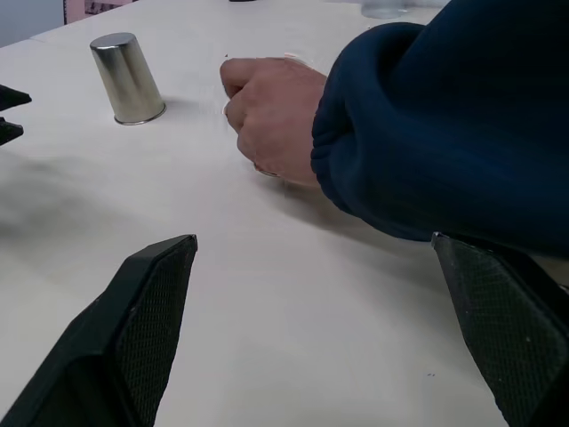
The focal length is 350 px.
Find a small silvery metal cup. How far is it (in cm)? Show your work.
Location: (135, 98)
Endpoints: (104, 86), (150, 70)
Span in pixels = √((150 - 104)² + (86 - 70)²) = 49 px
True span ≈ 4.8 cm
Distance from the camera = focal length · true span / span in pixels = 350 · 4.8 / 49 = 34.3 cm
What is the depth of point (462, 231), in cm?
9.3
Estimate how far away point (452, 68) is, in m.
0.089
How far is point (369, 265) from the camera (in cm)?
20.6
